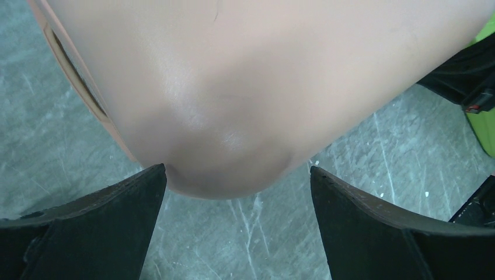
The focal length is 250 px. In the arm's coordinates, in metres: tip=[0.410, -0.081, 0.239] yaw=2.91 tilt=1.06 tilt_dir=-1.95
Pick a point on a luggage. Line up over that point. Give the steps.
Luggage: pixel (461, 81)
Where the gripper would land: (233, 171)
Error right in the image ≈ 0.303 m
Error up in the image ≈ 0.122 m
Image right, in the arm's axes = (cos(yaw), sin(yaw)) = (cos(2.91), sin(2.91)) = (-0.973, 0.230)
Image up, in the arm's axes = (-sin(yaw), cos(yaw)) = (-0.230, -0.973)
Move = error right × image right + error up × image up = 0.303 × (-0.973, 0.230) + 0.122 × (-0.230, -0.973) = (-0.323, -0.049) m
Target = tip + move = (0.410, -0.081) + (-0.323, -0.049) = (0.087, -0.130) m
Length of the move = √((-0.323)² + (-0.049)²) = 0.327 m
Already lined up (within 0.02 m)? 0.327 ≥ 0.02, so no
